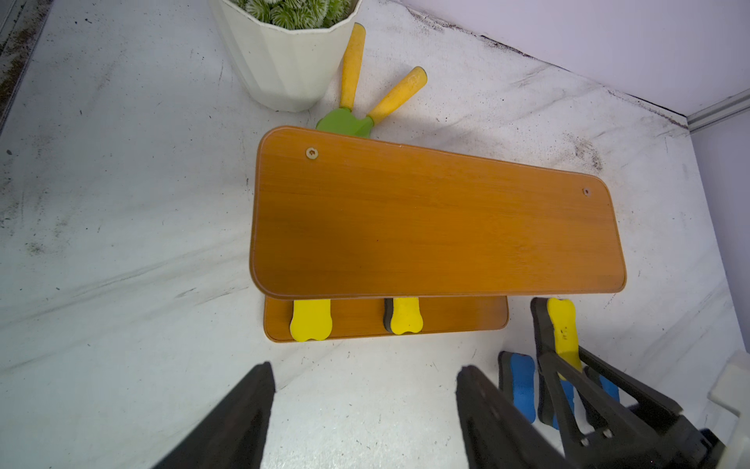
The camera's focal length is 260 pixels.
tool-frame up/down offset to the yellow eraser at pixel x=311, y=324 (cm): 10 down
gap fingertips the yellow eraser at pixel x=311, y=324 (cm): 17
